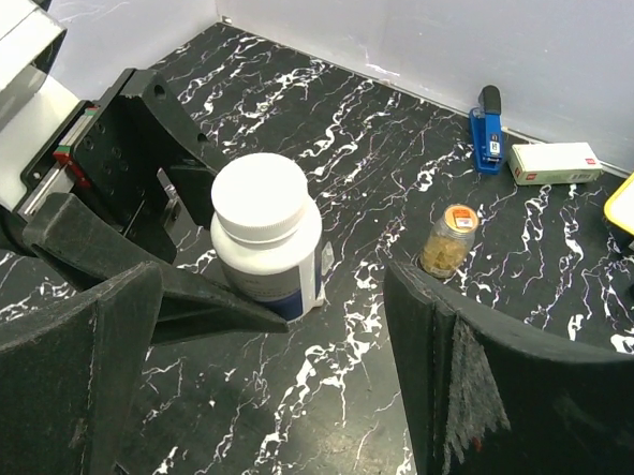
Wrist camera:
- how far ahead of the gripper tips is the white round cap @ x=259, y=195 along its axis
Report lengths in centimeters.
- 3.2 cm.
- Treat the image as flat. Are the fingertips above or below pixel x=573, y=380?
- Above.
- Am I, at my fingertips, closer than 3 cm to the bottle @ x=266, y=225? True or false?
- True.
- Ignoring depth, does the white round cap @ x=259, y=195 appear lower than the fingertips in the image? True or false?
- False.
